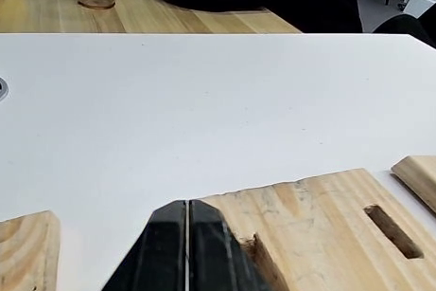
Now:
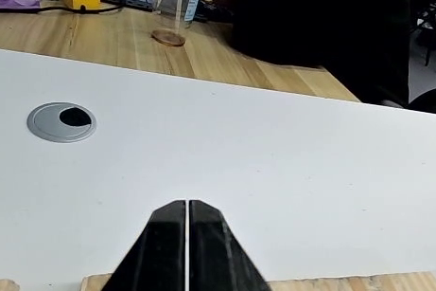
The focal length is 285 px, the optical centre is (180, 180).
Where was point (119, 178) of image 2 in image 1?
[34, 137]
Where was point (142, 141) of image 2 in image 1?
[61, 99]
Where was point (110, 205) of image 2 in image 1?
[23, 163]
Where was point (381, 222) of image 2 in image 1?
[321, 137]
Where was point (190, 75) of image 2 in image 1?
[120, 31]
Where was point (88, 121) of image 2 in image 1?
out of view
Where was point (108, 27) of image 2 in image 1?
[29, 1]
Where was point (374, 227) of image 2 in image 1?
[313, 142]
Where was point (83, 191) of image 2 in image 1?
out of view
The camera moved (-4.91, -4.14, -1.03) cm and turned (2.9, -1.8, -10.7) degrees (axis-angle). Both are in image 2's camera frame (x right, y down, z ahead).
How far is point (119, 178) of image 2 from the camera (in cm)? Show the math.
In image 1: (34, 137)
Lens distortion: small
With the camera's turn undone = (34, 137) rotated by (-2.9, 1.8, 10.7) degrees = (55, 127)
Parallax in x = 55 - 119 = -64 px
Pixels from centre = 55 - 180 = -125 px
Depth = (focal length * move right - pixels from centre * move ahead) / parallax = (285 * (-4.91) - (-125) * (-1.03)) / (-64) = (-1399.35 - 128.75) / (-64) = -1528.1 / (-64) = 23.9 cm
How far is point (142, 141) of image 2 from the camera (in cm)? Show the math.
In image 1: (61, 99)
Lens distortion: small
With the camera's turn undone = (61, 99) rotated by (-2.9, 1.8, 10.7) degrees = (88, 96)
Parallax in x = 88 - 142 = -54 px
Pixels from centre = 88 - 180 = -92 px
Depth = (focal length * move right - pixels from centre * move ahead) / parallax = (285 * (-4.91) - (-92) * (-1.03)) / (-54) = (-1399.35 - 94.76) / (-54) = -1494.11 / (-54) = 27.7 cm
